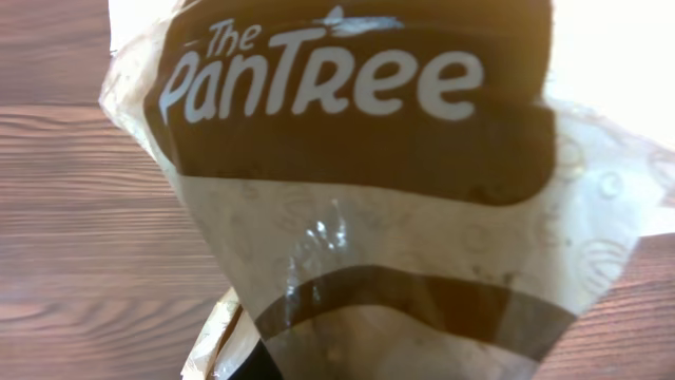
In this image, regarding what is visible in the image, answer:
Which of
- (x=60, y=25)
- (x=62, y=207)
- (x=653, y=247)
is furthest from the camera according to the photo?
(x=653, y=247)

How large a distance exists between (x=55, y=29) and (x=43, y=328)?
245 mm

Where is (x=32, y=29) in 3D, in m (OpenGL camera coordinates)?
(-0.202, 0.107, -0.224)

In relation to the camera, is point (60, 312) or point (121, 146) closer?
point (121, 146)

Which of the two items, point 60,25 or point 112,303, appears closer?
point 60,25

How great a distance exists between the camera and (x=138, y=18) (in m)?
0.223

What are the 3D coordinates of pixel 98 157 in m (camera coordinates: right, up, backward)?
(-0.177, 0.024, -0.250)

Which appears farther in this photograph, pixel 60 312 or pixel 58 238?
pixel 60 312

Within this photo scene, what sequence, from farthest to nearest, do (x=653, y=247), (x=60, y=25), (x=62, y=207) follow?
(x=653, y=247) → (x=62, y=207) → (x=60, y=25)

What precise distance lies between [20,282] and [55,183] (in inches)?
3.82

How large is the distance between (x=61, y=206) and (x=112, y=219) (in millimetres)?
38

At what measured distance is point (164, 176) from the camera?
256 millimetres

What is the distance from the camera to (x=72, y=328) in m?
0.293

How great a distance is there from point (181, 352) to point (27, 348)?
0.437ft

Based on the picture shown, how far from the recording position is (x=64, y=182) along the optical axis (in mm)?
255

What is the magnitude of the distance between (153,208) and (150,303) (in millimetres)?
87

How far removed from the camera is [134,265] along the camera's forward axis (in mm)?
277

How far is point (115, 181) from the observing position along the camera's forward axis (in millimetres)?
255

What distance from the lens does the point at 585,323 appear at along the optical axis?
30.3 centimetres

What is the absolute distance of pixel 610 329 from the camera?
0.306 metres

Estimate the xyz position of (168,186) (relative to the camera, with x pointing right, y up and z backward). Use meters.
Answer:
(-0.129, 0.003, -0.258)

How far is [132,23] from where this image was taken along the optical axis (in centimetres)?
22.4

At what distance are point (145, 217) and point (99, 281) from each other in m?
0.073
